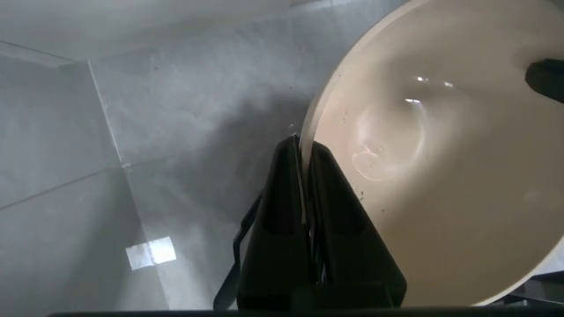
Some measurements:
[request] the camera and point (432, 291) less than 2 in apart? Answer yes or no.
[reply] no
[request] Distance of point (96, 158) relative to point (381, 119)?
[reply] 24.6 in
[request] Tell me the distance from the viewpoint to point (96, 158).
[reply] 23.4 in
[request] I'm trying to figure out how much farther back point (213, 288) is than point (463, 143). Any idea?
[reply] 24.8 in
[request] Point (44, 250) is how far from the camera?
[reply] 17.1 in
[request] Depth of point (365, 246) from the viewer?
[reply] 2.8 in
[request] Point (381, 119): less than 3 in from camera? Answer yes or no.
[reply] no
